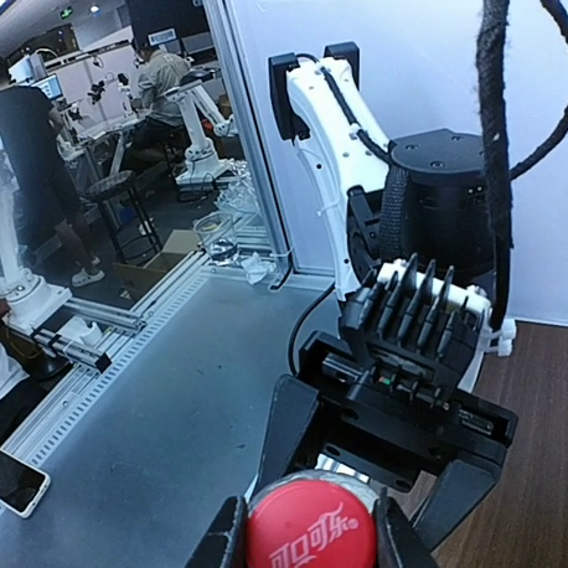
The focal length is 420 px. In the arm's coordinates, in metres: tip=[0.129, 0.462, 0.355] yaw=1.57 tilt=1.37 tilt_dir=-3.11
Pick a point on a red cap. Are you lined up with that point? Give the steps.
Red cap: at (311, 532)
Going straight down, the gripper lands at: (309, 520)
Error right in the image ≈ 0.002 m
Error up in the image ≈ -0.008 m
Image right, in the arm's axes = (cos(yaw), sin(yaw)) = (cos(1.57), sin(1.57)) = (0.001, 1.000)
Image up, in the arm's axes = (-sin(yaw), cos(yaw)) = (-1.000, 0.001)
Move = error right × image right + error up × image up = 0.002 × (0.001, 1.000) + (-0.008) × (-1.000, 0.001) = (0.008, 0.002) m
New position = tip + move = (0.129, 0.462) + (0.008, 0.002) = (0.137, 0.464) m
Length of the move = √(0.008² + 0.002²) = 0.008 m
Lined up (within 0.02 m)? 0.008 < 0.02, so yes
